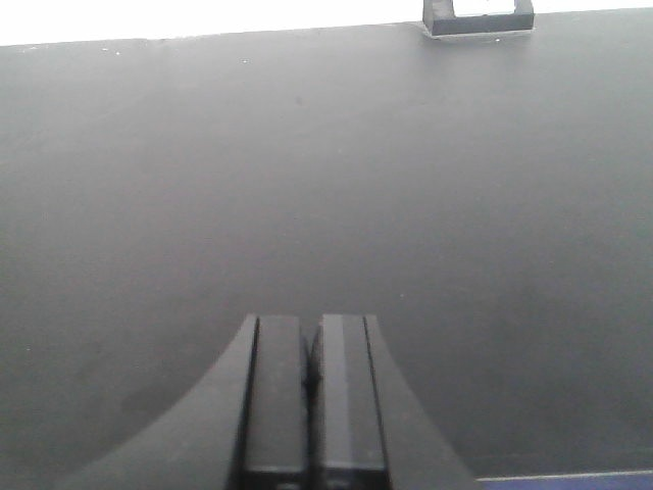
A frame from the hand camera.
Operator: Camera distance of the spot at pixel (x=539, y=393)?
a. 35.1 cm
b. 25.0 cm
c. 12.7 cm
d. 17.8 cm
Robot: b
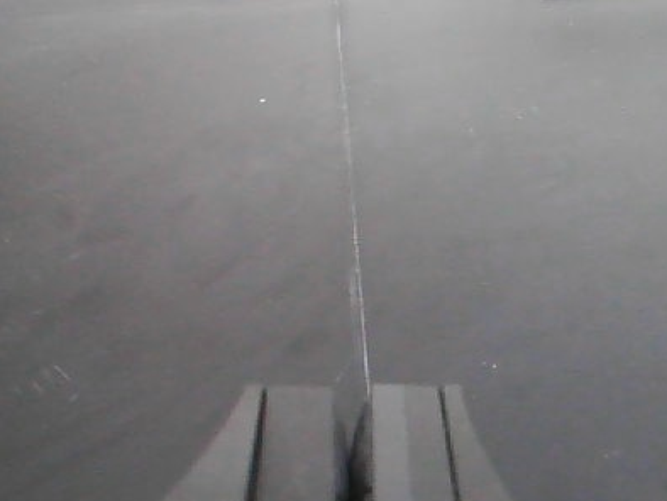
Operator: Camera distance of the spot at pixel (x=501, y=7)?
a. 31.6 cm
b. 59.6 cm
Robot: b
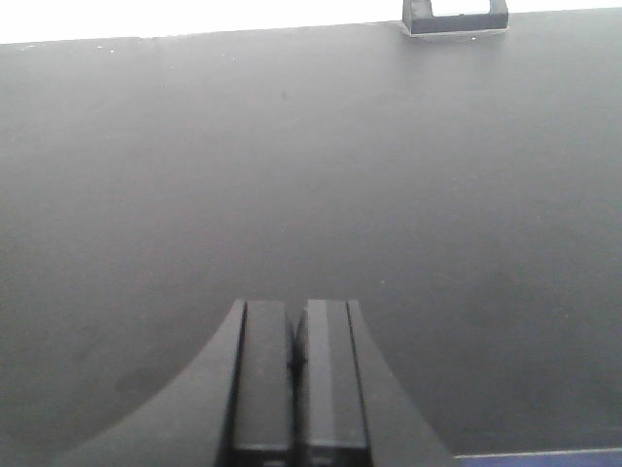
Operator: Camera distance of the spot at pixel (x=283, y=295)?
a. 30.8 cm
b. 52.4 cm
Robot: a
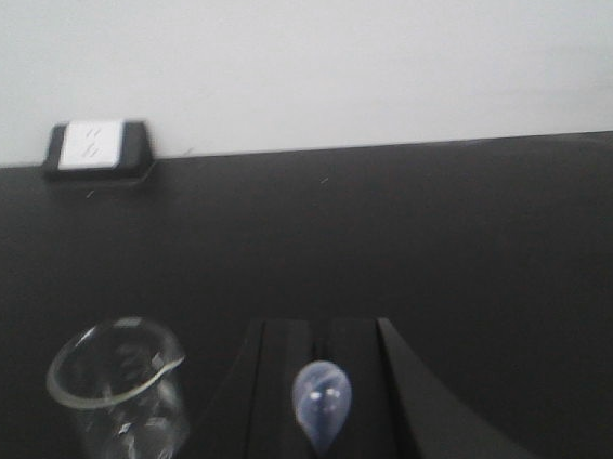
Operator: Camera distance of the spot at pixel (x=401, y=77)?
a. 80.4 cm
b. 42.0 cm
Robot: a
